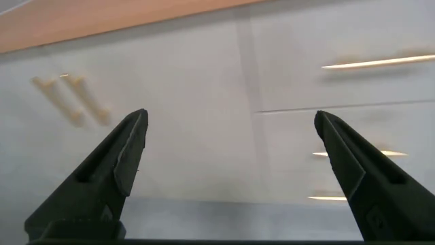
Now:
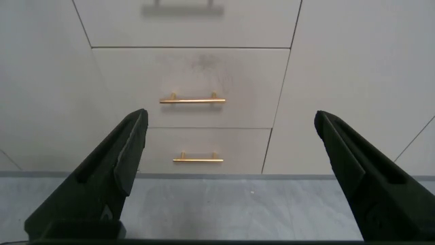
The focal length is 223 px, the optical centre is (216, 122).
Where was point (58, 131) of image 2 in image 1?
[208, 182]
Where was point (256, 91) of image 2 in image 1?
out of view
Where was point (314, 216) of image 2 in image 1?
out of view
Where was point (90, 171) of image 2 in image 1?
on the gripper
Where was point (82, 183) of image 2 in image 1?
on the gripper
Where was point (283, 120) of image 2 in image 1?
out of view
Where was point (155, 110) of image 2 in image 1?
[309, 167]
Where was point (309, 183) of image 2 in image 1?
out of view
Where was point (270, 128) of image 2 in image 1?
out of view
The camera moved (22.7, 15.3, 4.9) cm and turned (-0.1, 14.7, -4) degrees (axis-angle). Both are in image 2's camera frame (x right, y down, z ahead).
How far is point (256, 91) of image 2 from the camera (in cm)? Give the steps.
In image 1: out of view, so can't triangulate
Estimated depth ≈ 50.6 cm
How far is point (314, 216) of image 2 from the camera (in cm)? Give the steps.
In image 1: out of view, so can't triangulate
Estimated depth ≈ 74.8 cm
